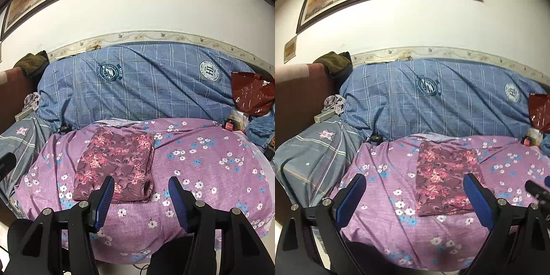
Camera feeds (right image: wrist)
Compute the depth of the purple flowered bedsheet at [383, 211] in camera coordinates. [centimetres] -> 29.3
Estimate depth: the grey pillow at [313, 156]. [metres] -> 0.385
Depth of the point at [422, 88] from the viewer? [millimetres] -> 632
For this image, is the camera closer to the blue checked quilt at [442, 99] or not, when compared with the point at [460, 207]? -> no
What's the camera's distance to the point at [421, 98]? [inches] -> 25.1
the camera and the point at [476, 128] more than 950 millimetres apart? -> no
